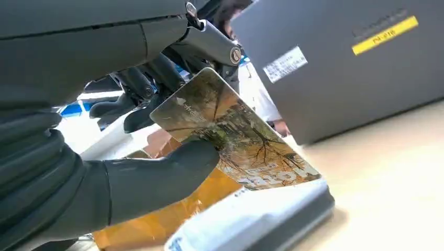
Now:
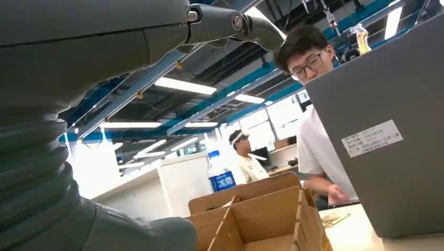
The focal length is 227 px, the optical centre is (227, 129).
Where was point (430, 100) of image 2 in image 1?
[323, 25]
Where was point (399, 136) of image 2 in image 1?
[304, 60]
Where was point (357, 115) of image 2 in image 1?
[272, 45]
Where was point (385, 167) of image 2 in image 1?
[297, 87]
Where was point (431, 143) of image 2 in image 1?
[327, 62]
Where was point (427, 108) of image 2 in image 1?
[321, 32]
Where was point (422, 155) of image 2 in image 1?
[322, 73]
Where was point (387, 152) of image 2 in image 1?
[297, 74]
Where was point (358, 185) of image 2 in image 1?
[280, 106]
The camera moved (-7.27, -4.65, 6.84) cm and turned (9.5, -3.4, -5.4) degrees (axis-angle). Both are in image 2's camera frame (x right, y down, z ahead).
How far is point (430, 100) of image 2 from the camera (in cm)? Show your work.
In image 1: (323, 25)
Lens distortion: small
With the camera's turn undone = (323, 25) rotated by (-9.5, 3.4, 5.4) degrees = (341, 75)
Disparity in x = 341 - 430 = -89 px
Pixels from centre = 341 - 227 = 114 px
Depth = (focal length * move right - pixels from centre * move ahead) / disparity = (227 * (-7.27) - 114 * 6.84) / (-89) = (-1650.29 - 779.76) / (-89) = -2430.05 / (-89) = 27.3 cm
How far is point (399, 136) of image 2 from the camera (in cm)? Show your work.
In image 1: (304, 60)
Lens distortion: small
With the camera's turn undone = (304, 60) rotated by (-9.5, 3.4, 5.4) degrees = (321, 106)
Disparity in x = 321 - 399 = -78 px
Pixels from centre = 321 - 227 = 94 px
Depth = (focal length * move right - pixels from centre * move ahead) / disparity = (227 * (-7.27) - 94 * 6.84) / (-78) = (-1650.29 - 642.96) / (-78) = -2293.25 / (-78) = 29.4 cm
